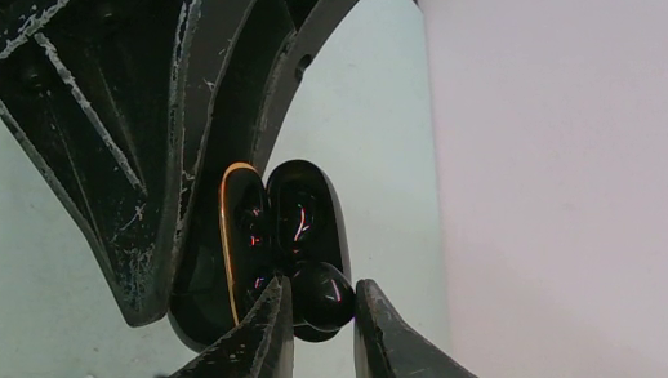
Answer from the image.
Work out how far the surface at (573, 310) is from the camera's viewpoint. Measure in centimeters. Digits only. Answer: 69.0
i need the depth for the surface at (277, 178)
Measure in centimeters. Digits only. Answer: 16.5
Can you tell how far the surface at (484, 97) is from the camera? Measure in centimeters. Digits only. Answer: 83.2
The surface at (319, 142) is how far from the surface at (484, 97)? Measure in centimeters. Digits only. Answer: 36.0
